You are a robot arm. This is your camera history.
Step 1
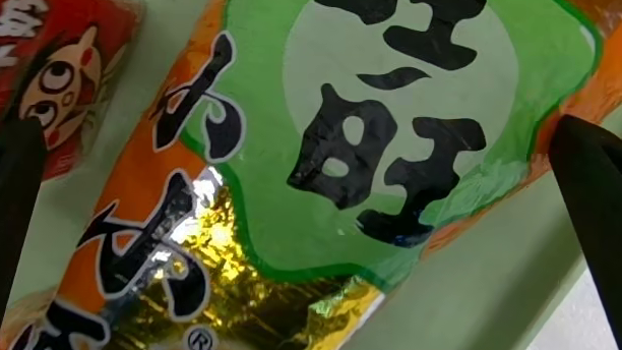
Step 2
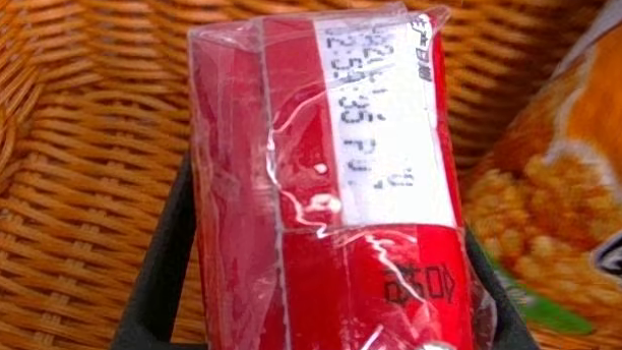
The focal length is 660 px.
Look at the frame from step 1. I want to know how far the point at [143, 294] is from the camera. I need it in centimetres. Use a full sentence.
The distance from the camera to the point at [143, 294] is 10.9 cm.
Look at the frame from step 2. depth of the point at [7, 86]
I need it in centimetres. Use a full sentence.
Relative to the camera, the point at [7, 86] sits at a depth of 19.8 cm.
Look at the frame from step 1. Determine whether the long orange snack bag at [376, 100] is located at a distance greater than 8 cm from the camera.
yes
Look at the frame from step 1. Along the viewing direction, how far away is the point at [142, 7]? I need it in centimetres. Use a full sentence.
From the lens, the point at [142, 7] is about 16.4 cm away.
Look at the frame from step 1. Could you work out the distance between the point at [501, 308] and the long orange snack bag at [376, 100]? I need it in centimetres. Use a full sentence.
In the real scene, the point at [501, 308] and the long orange snack bag at [376, 100] are separated by 8.5 cm, point to point.
